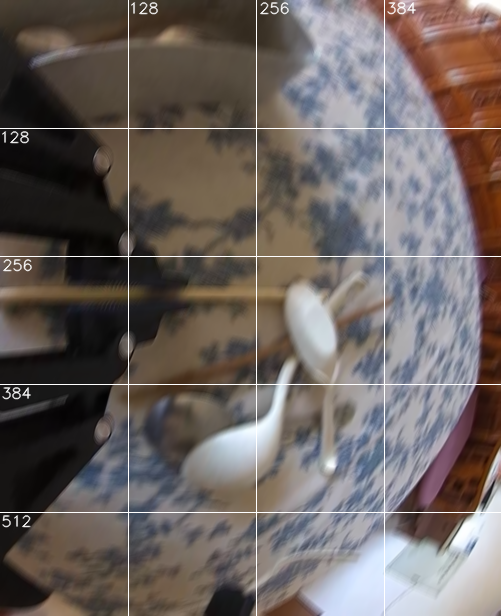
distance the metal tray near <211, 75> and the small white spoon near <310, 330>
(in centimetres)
approx. 15.1 centimeters

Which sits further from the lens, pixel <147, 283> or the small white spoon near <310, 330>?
the small white spoon near <310, 330>

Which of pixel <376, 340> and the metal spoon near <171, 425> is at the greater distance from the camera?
pixel <376, 340>

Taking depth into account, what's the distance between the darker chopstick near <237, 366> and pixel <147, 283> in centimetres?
approx. 7.6 centimeters

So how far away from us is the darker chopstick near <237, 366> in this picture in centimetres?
approx. 14.8 centimeters

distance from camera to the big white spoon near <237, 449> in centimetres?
approx. 12.5 centimeters

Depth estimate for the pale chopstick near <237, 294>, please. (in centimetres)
approx. 14.4 centimeters

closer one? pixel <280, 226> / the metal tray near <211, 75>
the metal tray near <211, 75>

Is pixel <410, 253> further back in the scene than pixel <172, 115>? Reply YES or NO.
YES

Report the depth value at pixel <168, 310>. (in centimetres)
approx. 10.2 centimeters

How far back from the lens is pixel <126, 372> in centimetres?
approx. 11.9 centimeters

